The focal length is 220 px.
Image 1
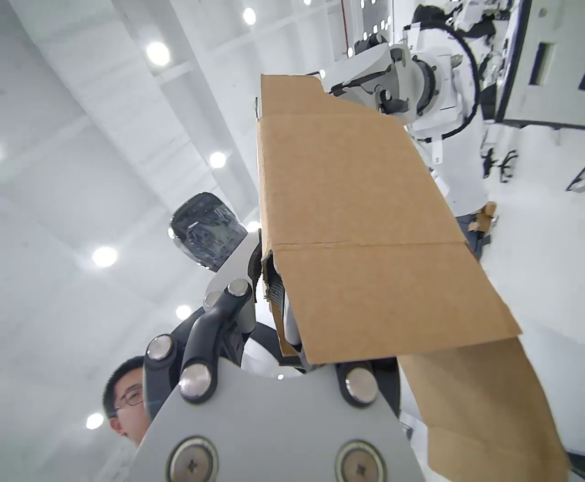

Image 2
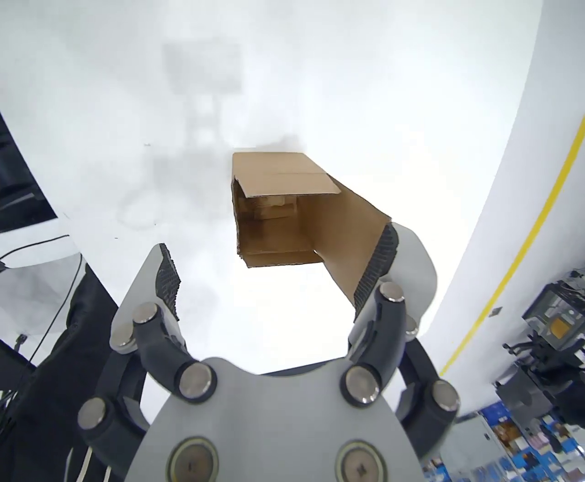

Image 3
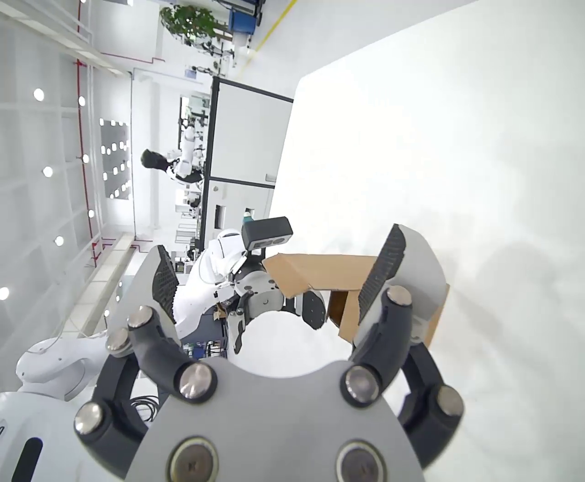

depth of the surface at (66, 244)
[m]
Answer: 4.84
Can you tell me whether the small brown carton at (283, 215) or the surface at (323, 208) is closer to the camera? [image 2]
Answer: surface at (323, 208)
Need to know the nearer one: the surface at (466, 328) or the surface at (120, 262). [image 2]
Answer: surface at (120, 262)
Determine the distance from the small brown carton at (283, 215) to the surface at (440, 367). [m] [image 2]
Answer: 3.11
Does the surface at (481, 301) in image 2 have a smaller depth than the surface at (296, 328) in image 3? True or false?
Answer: False
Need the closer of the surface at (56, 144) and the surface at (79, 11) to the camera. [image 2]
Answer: surface at (79, 11)
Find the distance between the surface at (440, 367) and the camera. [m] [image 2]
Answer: 2.30
